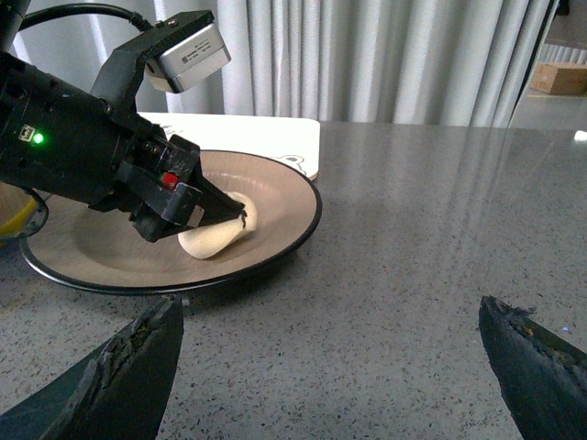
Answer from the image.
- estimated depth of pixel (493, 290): 0.281 m.
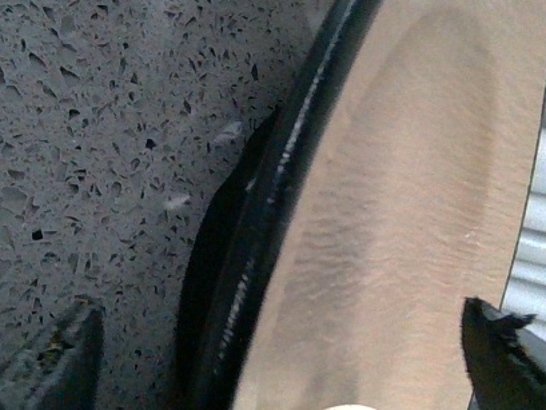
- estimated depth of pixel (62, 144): 0.087 m.
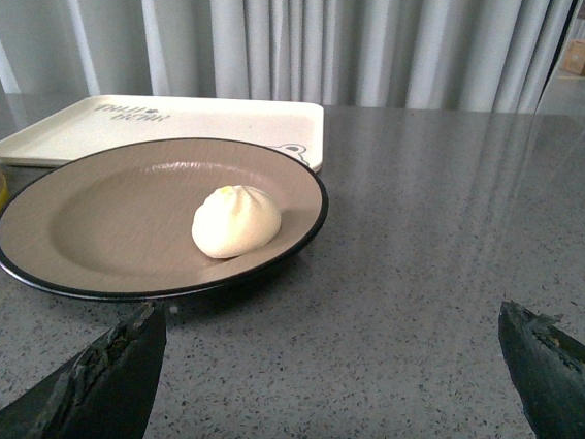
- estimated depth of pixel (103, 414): 0.072 m.
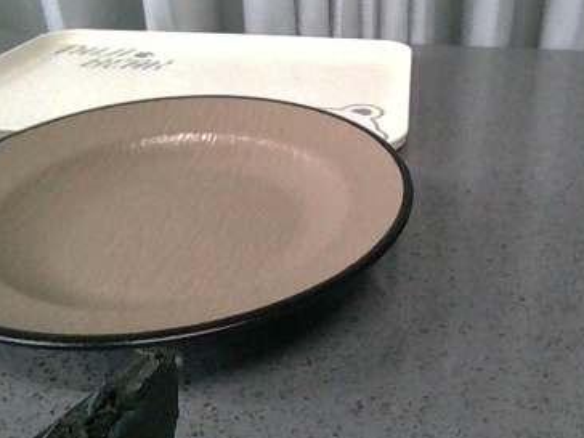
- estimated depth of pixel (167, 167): 0.375 m.
